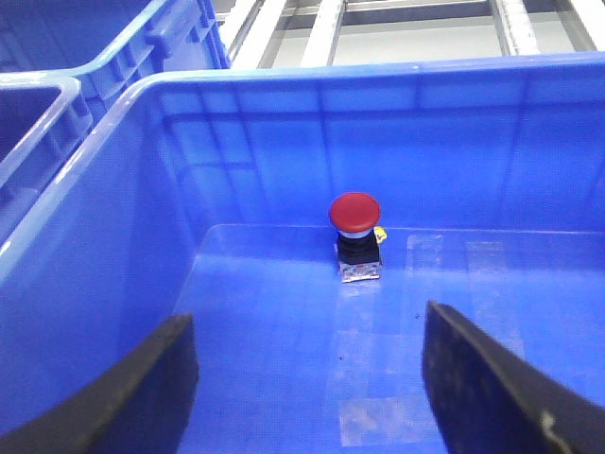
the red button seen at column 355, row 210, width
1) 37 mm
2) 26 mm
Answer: 1
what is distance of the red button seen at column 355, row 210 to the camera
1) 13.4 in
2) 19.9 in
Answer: 1
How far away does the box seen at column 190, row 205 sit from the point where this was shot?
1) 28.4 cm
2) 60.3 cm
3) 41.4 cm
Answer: 3
